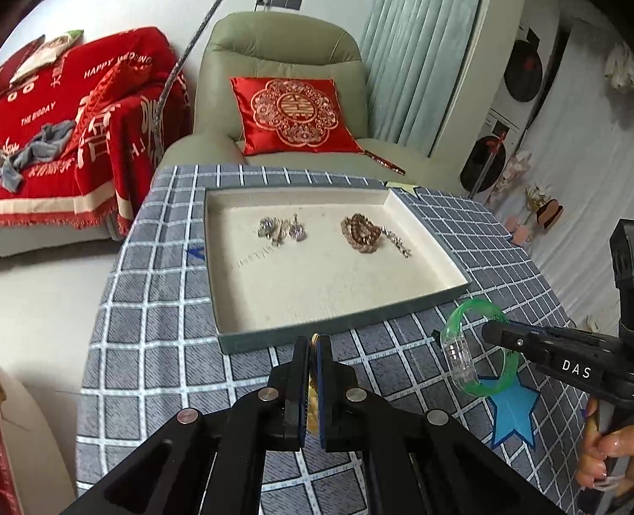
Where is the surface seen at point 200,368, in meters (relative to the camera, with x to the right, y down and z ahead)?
(-0.094, 0.089, 0.181)

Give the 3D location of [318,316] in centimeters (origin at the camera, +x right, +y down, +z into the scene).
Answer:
(0.1, 5.5, 24.0)

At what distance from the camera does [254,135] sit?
75.2cm

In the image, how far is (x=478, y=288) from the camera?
13.10 inches

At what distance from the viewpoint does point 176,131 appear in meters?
1.03

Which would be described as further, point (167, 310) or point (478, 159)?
point (478, 159)

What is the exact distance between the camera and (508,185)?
169.9cm

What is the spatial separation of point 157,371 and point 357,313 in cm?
17.4

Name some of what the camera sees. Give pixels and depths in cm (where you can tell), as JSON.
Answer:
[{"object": "grey-green tray", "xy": [340, 321], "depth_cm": 21.2}, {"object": "red-covered sofa", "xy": [44, 94]}, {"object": "red cushion", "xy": [290, 115], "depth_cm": 77.9}]

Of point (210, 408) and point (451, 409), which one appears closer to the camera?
point (210, 408)

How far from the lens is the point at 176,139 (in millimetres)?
1049

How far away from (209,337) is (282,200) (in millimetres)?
219

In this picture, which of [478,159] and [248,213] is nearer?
[248,213]

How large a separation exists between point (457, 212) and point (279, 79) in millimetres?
780

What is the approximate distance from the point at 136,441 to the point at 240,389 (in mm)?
100

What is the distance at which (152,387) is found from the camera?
0.515ft

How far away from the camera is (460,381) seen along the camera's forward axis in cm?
13.7

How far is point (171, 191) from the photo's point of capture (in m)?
0.34
